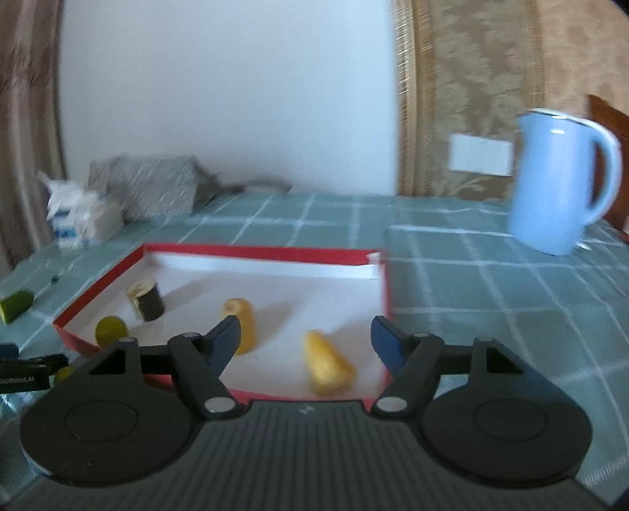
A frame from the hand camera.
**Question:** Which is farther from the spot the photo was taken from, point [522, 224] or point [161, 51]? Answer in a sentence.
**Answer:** Seen from the camera, of point [522, 224] and point [161, 51] the further one is point [161, 51].

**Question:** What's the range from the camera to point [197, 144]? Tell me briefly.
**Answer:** Judging by eye, point [197, 144] is 31.3 inches from the camera.

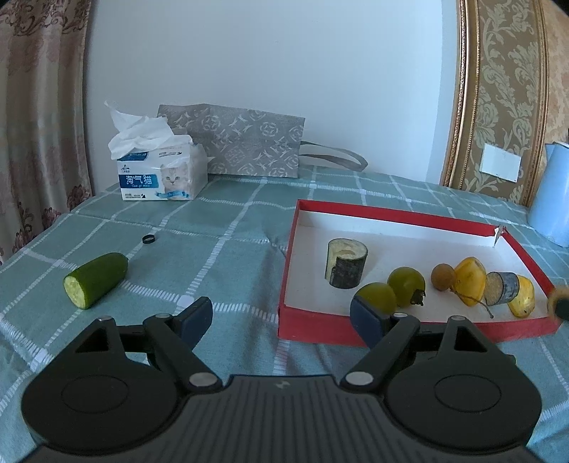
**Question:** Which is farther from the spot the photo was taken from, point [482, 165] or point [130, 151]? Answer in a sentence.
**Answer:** Seen from the camera, of point [482, 165] and point [130, 151] the further one is point [482, 165].

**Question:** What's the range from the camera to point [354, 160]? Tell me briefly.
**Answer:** Judging by eye, point [354, 160] is 22.9 inches from the camera.

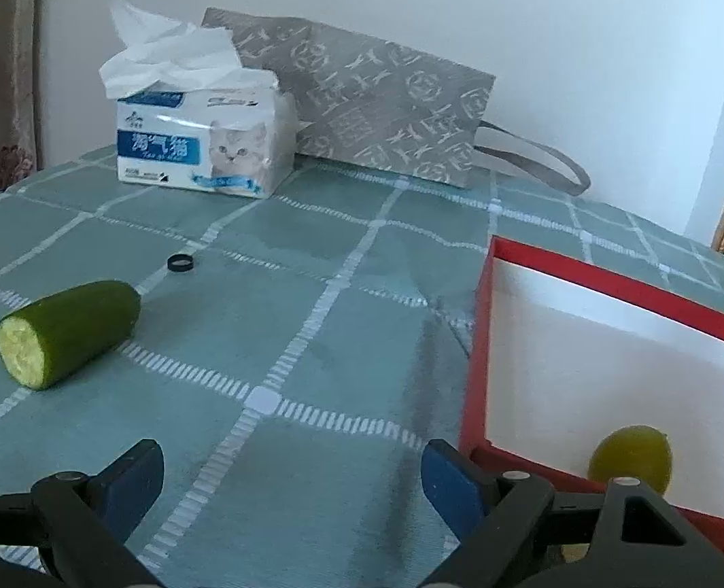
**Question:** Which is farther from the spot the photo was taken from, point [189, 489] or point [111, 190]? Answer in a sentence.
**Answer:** Seen from the camera, of point [189, 489] and point [111, 190] the further one is point [111, 190].

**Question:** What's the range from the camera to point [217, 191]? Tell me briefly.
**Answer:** Judging by eye, point [217, 191] is 15.1 inches from the camera.

